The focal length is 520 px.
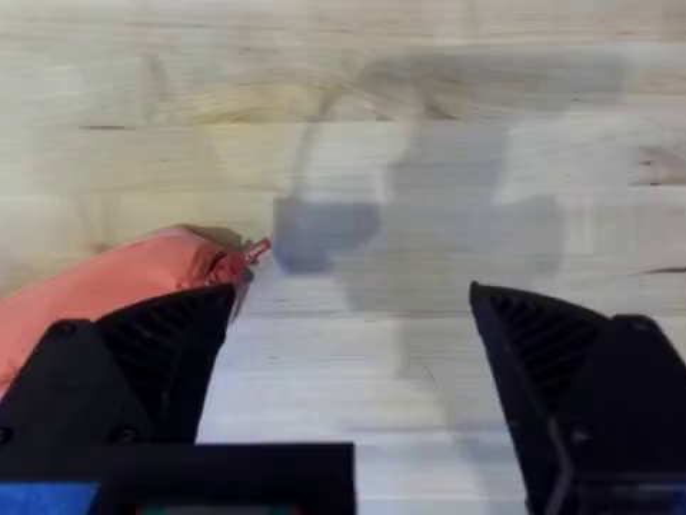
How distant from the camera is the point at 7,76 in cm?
34.7

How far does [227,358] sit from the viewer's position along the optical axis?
384 millimetres

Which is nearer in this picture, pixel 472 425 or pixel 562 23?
pixel 562 23

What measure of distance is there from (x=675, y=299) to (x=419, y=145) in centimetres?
21.0

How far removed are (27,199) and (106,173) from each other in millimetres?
60

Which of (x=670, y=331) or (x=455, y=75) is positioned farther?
(x=670, y=331)

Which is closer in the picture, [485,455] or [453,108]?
[453,108]

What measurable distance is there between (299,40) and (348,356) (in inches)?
8.62

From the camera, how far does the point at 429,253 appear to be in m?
0.362

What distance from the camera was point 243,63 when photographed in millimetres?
340

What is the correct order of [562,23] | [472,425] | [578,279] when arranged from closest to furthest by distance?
1. [562,23]
2. [578,279]
3. [472,425]

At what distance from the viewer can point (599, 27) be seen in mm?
329

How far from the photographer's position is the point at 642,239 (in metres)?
0.355

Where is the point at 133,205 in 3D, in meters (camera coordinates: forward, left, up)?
(0.362, 0.144, 0.036)

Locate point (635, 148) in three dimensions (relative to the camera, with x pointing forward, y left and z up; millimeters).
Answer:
(343, -193, 72)

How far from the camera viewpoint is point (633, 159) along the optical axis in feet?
1.130

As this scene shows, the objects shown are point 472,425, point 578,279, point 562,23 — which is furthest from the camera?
point 472,425

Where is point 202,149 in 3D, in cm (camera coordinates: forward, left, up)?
(35.3, 9.5, 7.3)

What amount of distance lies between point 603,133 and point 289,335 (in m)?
0.254

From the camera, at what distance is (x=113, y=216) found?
364mm

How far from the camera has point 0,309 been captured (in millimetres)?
340

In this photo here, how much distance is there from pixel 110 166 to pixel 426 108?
0.711 ft
